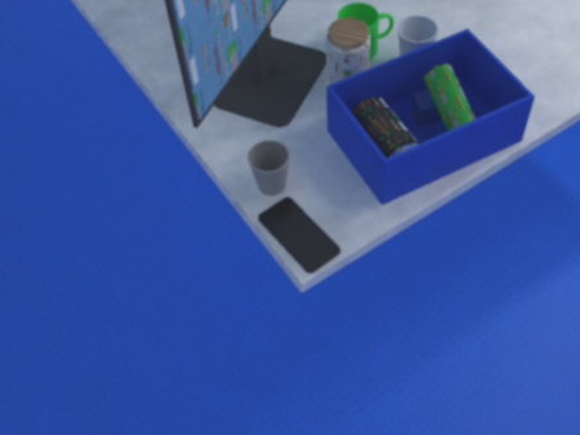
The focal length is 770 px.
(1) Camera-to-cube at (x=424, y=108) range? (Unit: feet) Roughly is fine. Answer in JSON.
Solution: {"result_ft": 5}
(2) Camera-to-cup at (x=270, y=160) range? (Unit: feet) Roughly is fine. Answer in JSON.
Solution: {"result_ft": 5}
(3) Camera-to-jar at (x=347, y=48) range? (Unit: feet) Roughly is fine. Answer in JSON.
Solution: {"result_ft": 5}
